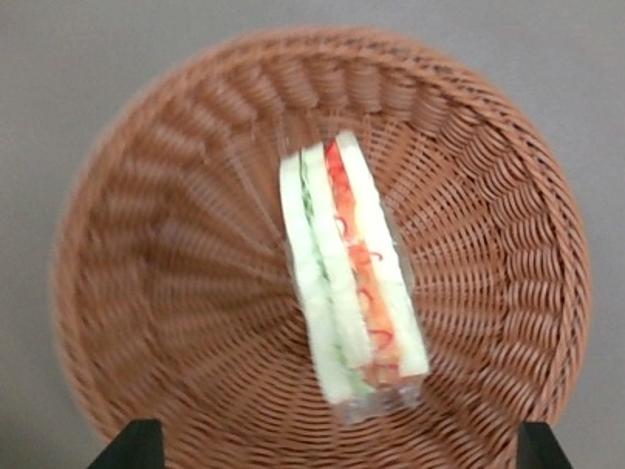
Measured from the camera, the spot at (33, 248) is 39.8 cm away.
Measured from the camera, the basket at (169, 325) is 38.1 cm away.
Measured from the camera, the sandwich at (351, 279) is 27.2 cm away.
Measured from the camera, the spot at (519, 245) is 34.7 cm away.
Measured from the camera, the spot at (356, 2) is 36.9 cm away.
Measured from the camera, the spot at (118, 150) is 33.1 cm away.
